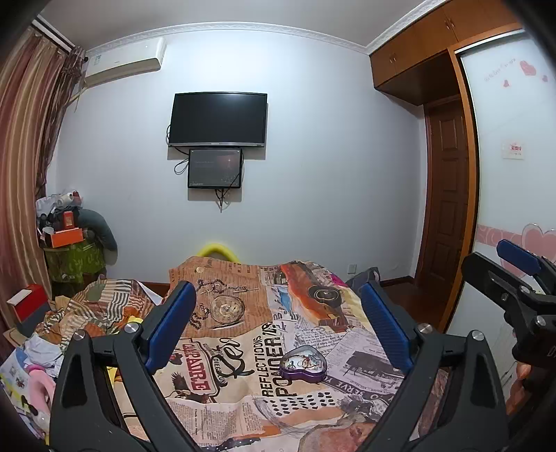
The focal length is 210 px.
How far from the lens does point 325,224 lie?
1.742 m

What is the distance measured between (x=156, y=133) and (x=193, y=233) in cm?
84.8

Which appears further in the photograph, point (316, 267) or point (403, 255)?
point (403, 255)

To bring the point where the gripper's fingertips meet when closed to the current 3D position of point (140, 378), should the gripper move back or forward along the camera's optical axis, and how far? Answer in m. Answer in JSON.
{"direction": "back", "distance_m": 0.086}

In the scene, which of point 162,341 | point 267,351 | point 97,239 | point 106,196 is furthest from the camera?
point 106,196

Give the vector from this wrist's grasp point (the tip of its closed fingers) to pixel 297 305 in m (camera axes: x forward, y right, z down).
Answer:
(0.662, 0.075, 0.282)

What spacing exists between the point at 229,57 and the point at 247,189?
1.165m

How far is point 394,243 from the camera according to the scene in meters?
1.941

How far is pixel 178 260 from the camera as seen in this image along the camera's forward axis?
154.6 centimetres

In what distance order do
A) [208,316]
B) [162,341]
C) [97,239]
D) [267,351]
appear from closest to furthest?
[162,341] < [267,351] < [208,316] < [97,239]

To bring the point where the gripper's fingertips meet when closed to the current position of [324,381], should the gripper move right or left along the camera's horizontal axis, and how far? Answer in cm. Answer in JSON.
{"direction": "right", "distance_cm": 9.4}

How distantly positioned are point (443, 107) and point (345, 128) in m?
1.174

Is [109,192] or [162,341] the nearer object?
[162,341]

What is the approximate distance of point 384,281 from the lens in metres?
2.006

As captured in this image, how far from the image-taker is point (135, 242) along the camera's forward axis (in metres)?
1.439

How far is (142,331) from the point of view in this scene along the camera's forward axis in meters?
0.068

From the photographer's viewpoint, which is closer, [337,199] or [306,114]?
[306,114]

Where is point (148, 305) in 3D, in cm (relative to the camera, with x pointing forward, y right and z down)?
(86.0, -64.3, 40.0)

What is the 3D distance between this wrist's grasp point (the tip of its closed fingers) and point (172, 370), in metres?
0.416

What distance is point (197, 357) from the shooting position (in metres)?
0.394

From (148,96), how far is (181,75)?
1.039 ft

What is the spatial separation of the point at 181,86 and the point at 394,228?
91.62 inches

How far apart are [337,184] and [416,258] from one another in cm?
127.6

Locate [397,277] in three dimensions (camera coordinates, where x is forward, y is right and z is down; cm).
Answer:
(205.0, 132.0, 59.4)

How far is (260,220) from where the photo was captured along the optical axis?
1630 mm

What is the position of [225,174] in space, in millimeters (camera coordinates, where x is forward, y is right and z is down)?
(1445, -376, -353)

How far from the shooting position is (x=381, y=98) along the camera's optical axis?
1.658 meters
